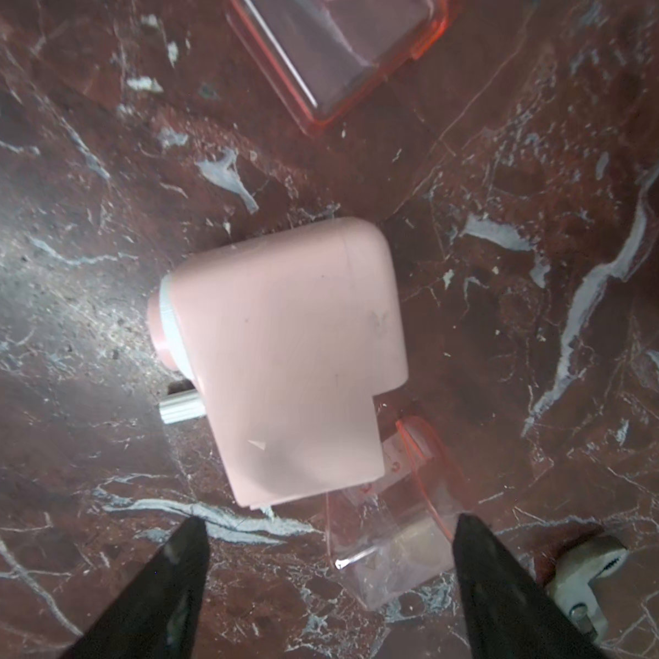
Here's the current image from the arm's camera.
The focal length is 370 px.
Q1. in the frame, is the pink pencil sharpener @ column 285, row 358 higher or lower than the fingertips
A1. Higher.

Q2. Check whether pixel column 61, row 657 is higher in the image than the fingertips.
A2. No.

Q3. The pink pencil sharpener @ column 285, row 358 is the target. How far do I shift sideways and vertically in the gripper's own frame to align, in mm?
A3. Left by 14 millimeters and up by 32 millimeters.

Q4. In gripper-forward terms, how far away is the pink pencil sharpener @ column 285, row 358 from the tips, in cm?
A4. About 2.8 centimeters.

